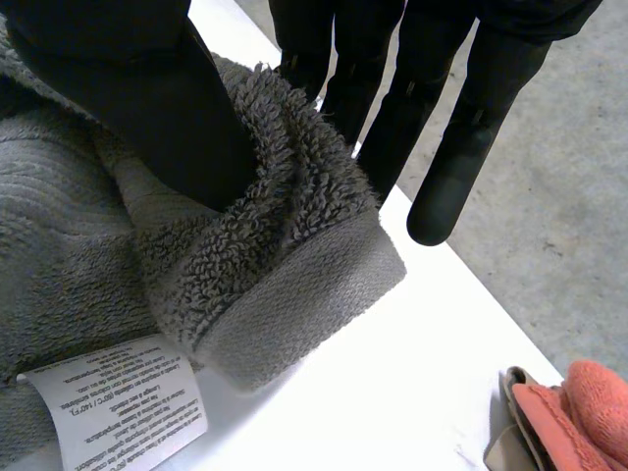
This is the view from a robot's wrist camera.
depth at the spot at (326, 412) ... 19.0 centimetres
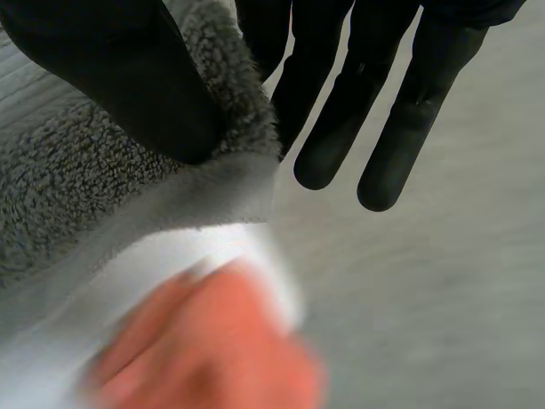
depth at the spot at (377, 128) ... 55.8 centimetres
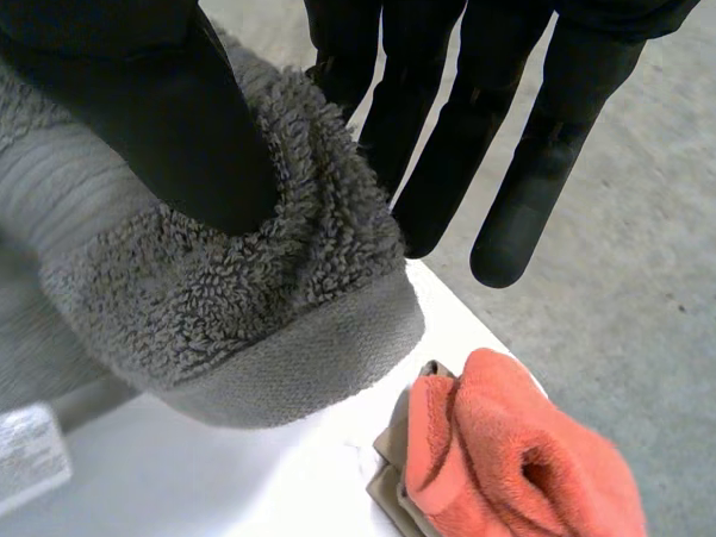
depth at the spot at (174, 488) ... 24.2 centimetres
